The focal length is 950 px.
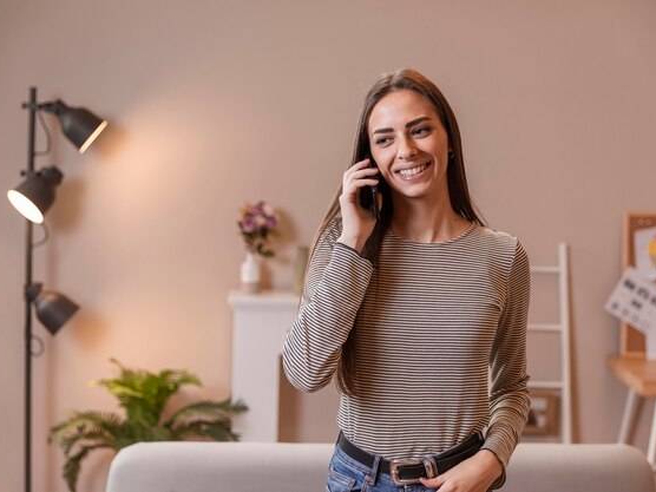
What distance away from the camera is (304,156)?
4251 mm

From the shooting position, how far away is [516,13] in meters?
4.25

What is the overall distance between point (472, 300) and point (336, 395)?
9.12ft

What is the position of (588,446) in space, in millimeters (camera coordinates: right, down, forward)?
(720, 555, 2623)

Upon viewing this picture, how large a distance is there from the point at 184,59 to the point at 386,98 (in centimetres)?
272

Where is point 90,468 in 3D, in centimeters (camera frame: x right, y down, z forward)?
(-107, 100, 429)

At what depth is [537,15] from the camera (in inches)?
167

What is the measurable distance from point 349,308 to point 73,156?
296 cm

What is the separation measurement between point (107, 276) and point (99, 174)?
46 cm

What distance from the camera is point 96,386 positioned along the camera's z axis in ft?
14.0

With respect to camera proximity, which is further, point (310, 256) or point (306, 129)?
point (306, 129)

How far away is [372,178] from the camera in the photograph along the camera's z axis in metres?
1.67

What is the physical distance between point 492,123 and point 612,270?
0.87 m

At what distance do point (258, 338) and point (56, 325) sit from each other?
85 centimetres

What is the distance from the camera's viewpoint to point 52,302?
4.00 meters

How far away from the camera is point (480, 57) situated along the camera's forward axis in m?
4.26

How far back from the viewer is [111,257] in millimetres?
4242

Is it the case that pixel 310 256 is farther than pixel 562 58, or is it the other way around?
pixel 562 58

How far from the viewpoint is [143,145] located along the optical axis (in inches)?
166

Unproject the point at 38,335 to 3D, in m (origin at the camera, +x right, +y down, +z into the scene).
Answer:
(-1.30, 0.40, 4.26)
